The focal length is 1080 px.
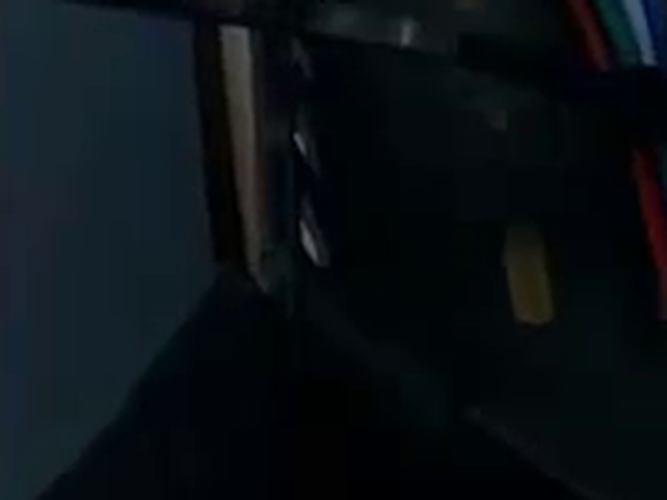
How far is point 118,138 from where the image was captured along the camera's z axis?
185 millimetres

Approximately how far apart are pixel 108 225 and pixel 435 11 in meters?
0.069

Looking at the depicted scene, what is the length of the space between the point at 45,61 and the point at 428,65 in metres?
0.091

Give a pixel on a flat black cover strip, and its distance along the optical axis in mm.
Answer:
[88,88], 192 mm

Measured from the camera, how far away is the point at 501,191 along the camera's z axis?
13.5cm

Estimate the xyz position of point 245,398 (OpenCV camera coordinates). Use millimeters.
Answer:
(-6, 10, 76)

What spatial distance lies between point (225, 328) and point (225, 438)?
0.065 feet

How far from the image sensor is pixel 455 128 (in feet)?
0.452

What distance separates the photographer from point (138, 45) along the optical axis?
190mm

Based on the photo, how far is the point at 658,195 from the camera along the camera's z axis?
12.9 cm

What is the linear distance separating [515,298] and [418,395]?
0.055 metres

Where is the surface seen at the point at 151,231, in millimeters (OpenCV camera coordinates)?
(-30, -3, 177)

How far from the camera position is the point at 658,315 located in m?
0.128

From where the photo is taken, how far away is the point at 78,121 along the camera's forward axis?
0.191m

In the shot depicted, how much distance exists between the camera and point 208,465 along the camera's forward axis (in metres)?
0.067
